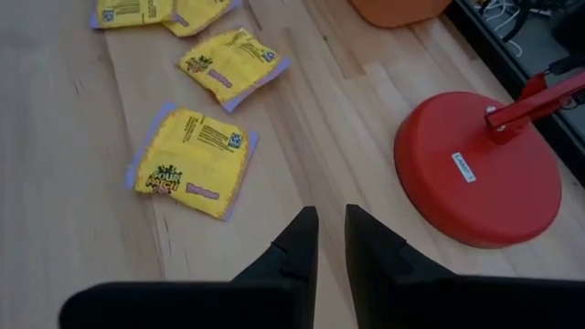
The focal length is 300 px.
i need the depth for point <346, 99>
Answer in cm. ~29.0 centimetres
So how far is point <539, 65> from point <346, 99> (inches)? ~82.8 inches
